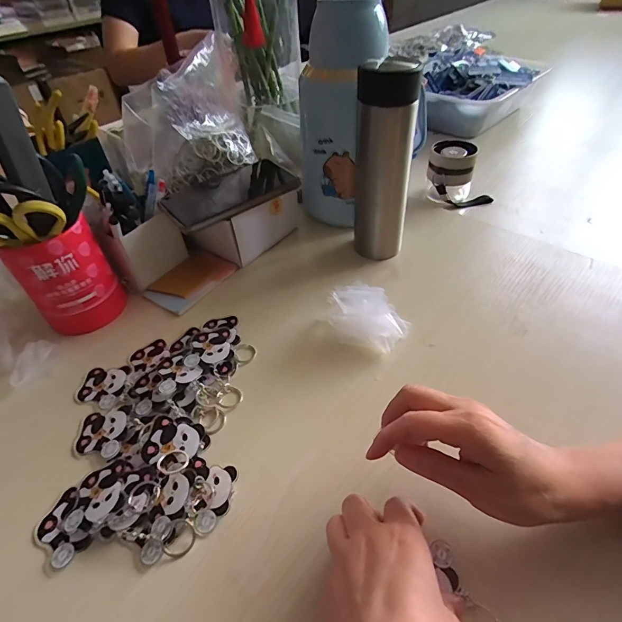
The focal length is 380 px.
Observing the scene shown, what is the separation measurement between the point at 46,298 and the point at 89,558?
258 millimetres

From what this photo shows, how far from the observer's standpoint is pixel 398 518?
0.24 m

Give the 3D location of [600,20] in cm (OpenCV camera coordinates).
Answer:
(112.0, -112.5, 148.7)

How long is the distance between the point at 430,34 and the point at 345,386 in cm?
148.1

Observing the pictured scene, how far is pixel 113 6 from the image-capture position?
3.426 ft

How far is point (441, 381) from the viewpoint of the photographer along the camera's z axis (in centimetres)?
37.0

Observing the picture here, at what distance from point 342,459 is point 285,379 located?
0.10 m

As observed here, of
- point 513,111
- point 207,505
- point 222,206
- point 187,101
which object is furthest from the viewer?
point 513,111

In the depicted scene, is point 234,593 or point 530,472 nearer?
point 530,472

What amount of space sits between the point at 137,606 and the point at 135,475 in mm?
88

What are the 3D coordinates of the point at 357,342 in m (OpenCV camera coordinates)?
(0.049, 0.033, 0.403)

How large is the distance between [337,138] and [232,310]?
25.9cm

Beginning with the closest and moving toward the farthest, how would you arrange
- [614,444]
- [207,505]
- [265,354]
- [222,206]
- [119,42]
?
[614,444] → [207,505] → [265,354] → [222,206] → [119,42]

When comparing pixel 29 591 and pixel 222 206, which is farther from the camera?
pixel 222 206

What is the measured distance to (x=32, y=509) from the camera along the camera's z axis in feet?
1.01

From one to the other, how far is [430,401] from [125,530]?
24.1cm

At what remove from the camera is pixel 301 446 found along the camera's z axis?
335mm

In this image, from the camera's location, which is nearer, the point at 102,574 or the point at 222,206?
the point at 102,574

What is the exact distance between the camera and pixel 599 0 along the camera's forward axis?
61.71 inches

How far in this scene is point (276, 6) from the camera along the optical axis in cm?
50.7

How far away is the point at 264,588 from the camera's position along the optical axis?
0.26 m

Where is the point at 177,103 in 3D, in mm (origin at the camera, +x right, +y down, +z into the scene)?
(-156, -244, 451)

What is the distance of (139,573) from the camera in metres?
0.28
